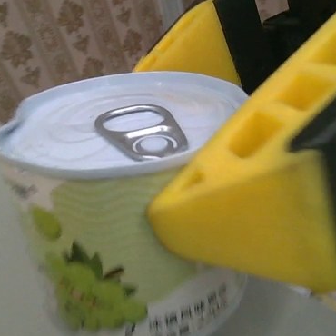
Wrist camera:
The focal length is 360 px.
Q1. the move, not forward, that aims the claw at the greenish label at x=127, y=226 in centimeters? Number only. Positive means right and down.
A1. -0.8, -2.1

